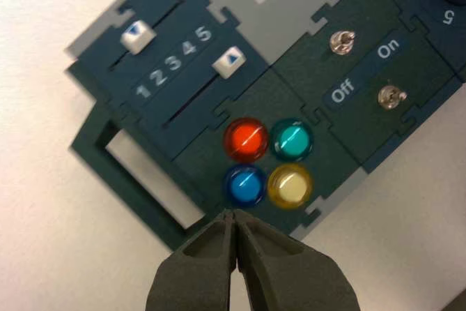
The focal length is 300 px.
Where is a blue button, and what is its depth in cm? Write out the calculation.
Position in the image: (245, 185)
Edges: (225, 185), (265, 185)
Size in pixels = 265 − 225 = 40 px
True size ≈ 2.8 cm
Depth = focal length × true size ÷ size in pixels = 300 × 2.8 ÷ 40 = 21.0 cm
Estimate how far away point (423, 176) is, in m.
0.315
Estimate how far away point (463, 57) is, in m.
0.222
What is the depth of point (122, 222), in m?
0.307
